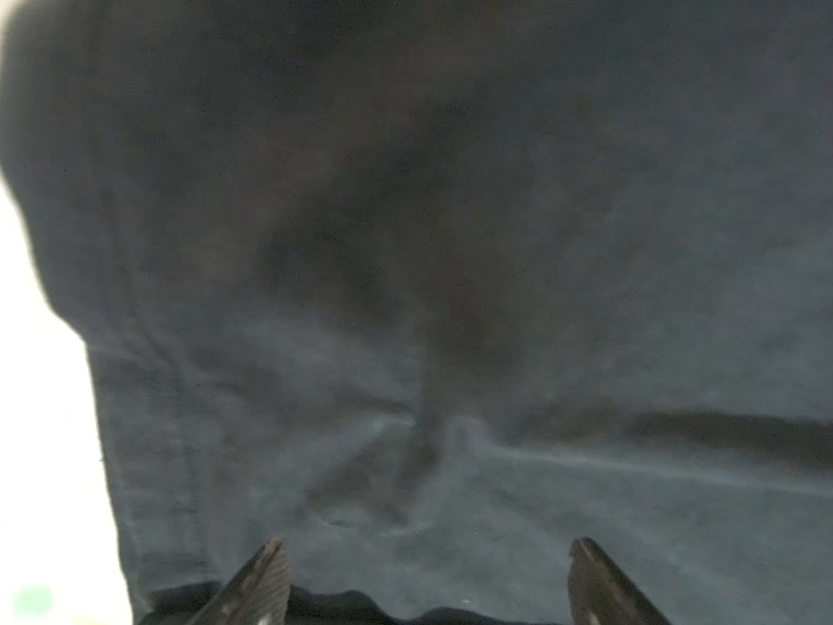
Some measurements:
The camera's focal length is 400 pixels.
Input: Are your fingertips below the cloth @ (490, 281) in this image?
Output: Yes.
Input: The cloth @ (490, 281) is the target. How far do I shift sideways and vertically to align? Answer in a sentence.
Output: To center the cloth @ (490, 281) on the tool axis, the gripper moves 1.7 centimeters right and 5.3 centimeters up.
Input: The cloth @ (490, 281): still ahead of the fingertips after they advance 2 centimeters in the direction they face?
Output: Yes
